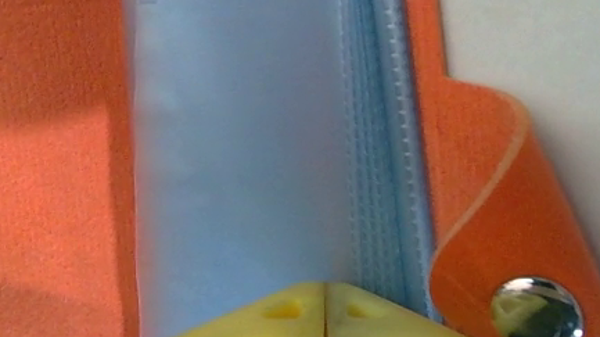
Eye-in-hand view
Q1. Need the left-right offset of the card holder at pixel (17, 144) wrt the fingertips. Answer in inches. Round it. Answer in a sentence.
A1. The lateral shift required before the jaws line up with the card holder at pixel (17, 144) is 3 inches left.

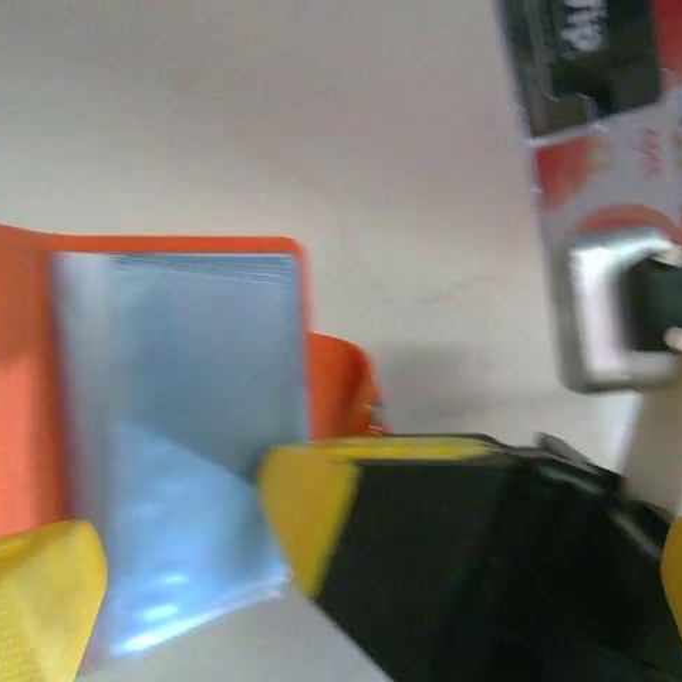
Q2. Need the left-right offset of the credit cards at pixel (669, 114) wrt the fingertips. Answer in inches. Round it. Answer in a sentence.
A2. The lateral shift required before the jaws line up with the credit cards at pixel (669, 114) is 5 inches right.

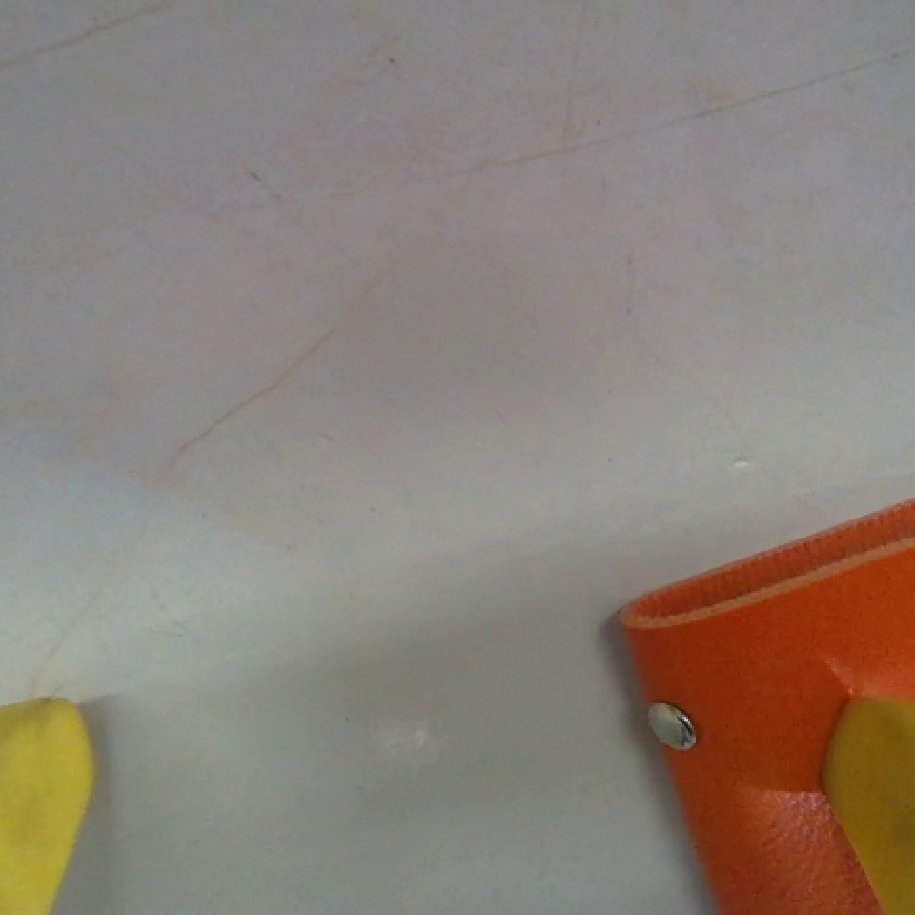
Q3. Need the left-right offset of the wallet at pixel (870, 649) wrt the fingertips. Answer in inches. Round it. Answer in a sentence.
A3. The lateral shift required before the jaws line up with the wallet at pixel (870, 649) is 2 inches right.

